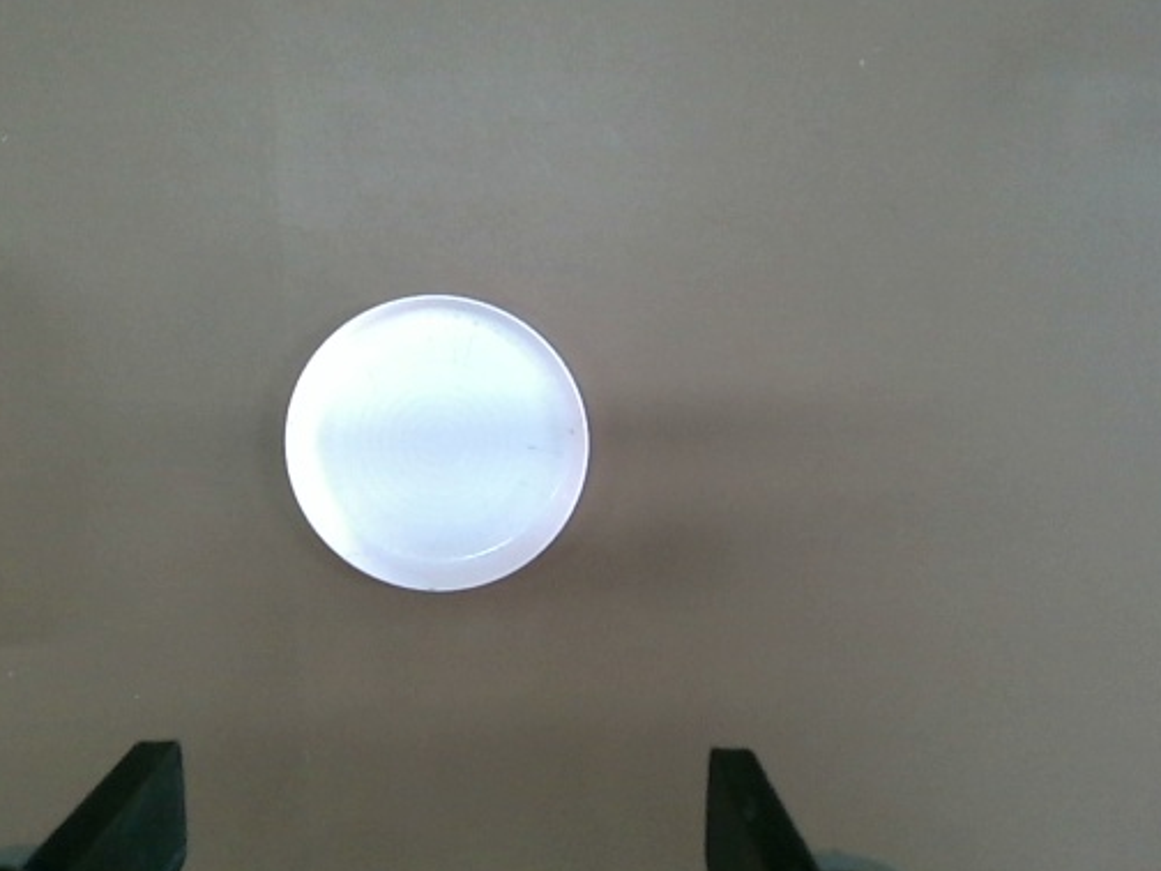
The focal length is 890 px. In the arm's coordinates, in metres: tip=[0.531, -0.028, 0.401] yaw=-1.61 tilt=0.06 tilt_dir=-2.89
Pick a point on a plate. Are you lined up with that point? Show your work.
Plate: pixel (434, 429)
Spot straight below the gripper: (479, 426)
Offset right in the image ≈ -0.028 m
Offset up in the image ≈ -0.001 m
Image right, in the arm's axes = (cos(yaw), sin(yaw)) = (cos(-1.61), sin(-1.61)) = (-0.039, -0.999)
Image up, in the arm's axes = (-sin(yaw), cos(yaw)) = (0.999, -0.039)
Move = offset right × image right + offset up × image up = -0.028 × (-0.039, -0.999) + (-0.001) × (0.999, -0.039) = (0.000, 0.028) m
Target = tip + move = (0.531, -0.028) + (0.000, 0.028) = (0.531, 0.000) m
Length of the move = √(0.000² + 0.028²) = 0.028 m
Lined up (within 0.02 m)? 0.028 ≥ 0.02, so no
